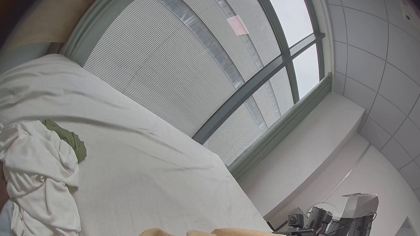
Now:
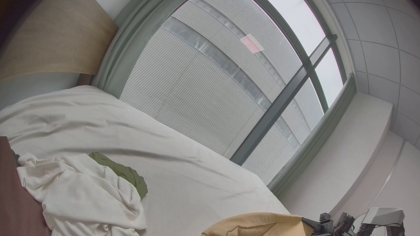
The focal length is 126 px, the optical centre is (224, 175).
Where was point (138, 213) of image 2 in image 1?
[72, 172]
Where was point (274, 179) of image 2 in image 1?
[236, 161]
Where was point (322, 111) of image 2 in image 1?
[292, 101]
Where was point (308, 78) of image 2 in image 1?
[284, 67]
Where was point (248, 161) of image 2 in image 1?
[211, 139]
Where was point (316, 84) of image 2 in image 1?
[291, 74]
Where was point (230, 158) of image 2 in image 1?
[193, 135]
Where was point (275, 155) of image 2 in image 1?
[238, 137]
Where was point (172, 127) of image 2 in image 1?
[134, 99]
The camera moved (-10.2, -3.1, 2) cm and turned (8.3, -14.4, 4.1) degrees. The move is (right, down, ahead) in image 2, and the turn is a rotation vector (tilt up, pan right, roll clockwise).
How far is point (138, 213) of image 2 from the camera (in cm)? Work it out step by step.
In image 1: (72, 172)
Lens distortion: too large to triangulate
Depth ≈ 20.7 cm
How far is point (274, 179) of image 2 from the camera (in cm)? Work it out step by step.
In image 1: (236, 161)
Lens distortion: small
Without the rotation = (236, 161) rotated by (-8.3, 14.4, -4.1) degrees = (269, 177)
Parallax in x = 269 - 274 = -5 px, too small to triangulate
Depth ≈ 181.9 cm
